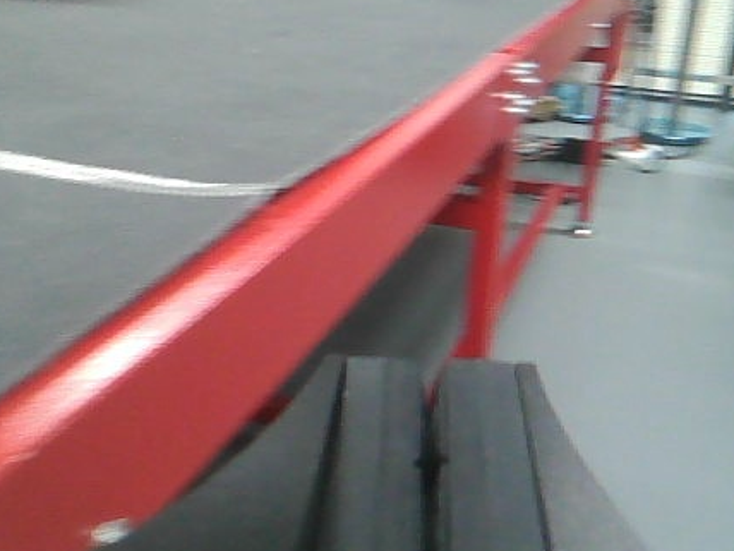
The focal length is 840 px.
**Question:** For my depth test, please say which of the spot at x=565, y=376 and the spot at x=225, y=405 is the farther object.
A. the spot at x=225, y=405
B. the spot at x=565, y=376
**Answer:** B

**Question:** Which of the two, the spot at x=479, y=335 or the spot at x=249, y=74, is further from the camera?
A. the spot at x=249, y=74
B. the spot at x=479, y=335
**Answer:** B

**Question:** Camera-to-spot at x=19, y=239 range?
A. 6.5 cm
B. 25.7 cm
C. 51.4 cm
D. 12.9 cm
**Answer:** C

